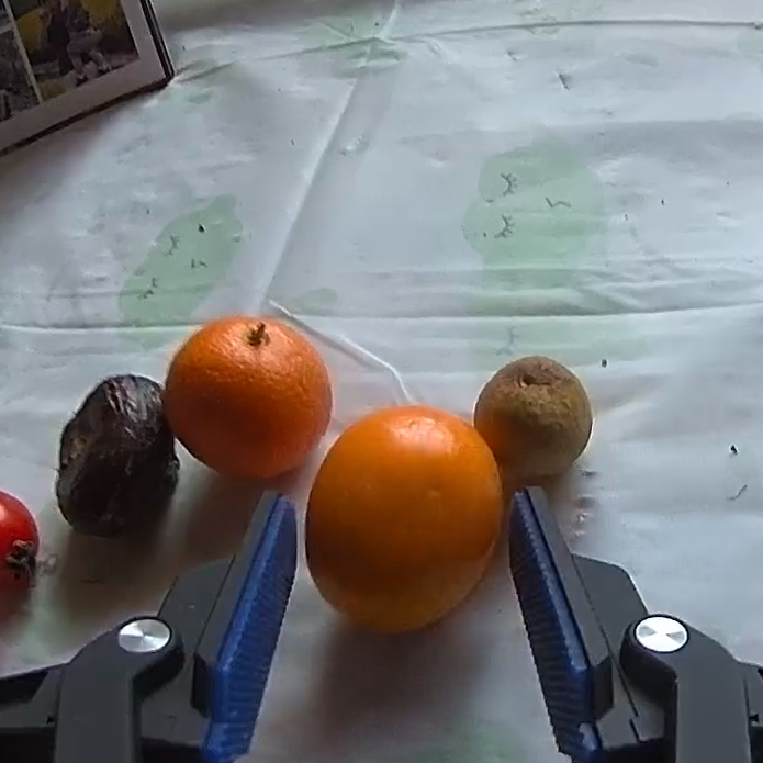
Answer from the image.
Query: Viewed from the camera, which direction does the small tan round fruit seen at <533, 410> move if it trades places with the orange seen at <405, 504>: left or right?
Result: left
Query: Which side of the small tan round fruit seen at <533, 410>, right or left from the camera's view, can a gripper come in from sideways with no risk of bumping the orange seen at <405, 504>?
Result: right
